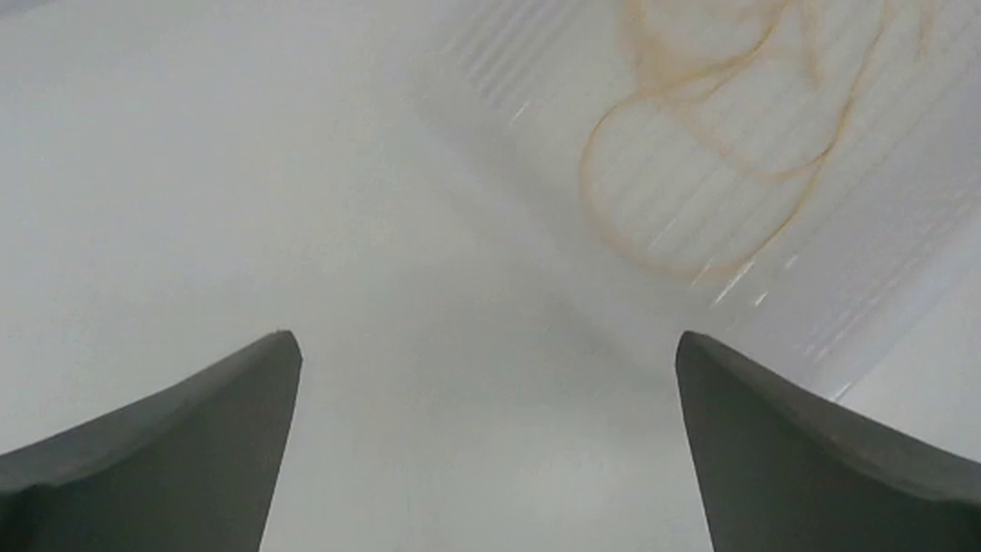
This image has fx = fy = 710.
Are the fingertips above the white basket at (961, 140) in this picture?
No.
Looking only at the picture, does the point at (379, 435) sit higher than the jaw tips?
No.
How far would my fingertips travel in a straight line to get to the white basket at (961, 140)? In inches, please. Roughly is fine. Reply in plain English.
15 inches.
